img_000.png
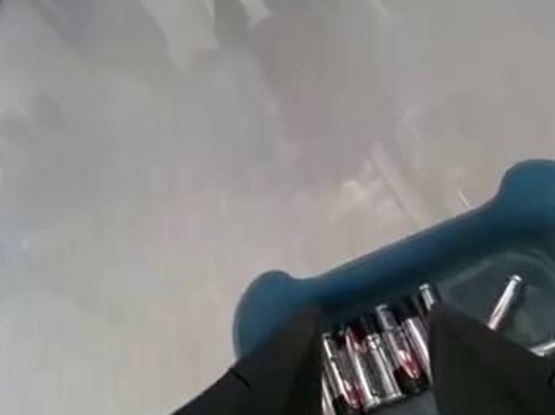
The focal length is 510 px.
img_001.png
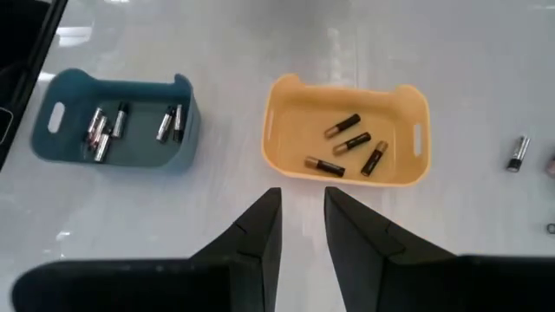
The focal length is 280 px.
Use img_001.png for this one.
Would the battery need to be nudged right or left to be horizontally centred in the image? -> left
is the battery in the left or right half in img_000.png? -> right
